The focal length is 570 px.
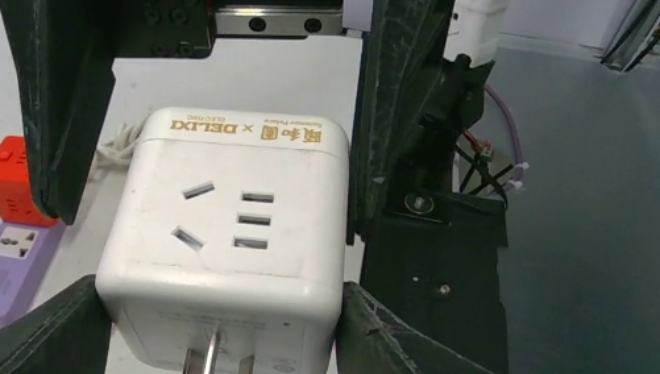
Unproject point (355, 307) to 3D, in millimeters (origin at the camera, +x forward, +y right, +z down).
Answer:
(123, 5, 26)

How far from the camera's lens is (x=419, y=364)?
0.090 meters

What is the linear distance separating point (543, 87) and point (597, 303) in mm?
334

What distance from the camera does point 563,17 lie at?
2.813 ft

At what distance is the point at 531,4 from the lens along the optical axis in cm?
84.9

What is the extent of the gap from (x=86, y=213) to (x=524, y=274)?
44.3 cm

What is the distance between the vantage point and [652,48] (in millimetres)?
891

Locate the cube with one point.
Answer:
(227, 206)

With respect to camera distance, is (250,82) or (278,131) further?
(250,82)

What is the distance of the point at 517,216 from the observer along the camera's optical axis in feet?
2.081

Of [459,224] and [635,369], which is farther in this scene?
[459,224]

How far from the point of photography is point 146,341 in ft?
0.445

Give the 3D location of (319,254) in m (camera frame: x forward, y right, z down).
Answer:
(0.125, -0.003, 0.015)

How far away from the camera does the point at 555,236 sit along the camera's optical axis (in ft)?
2.037

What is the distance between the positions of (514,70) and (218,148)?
0.751m

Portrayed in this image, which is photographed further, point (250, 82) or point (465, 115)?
point (250, 82)

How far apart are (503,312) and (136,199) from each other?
0.477 m

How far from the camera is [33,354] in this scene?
8.5 centimetres
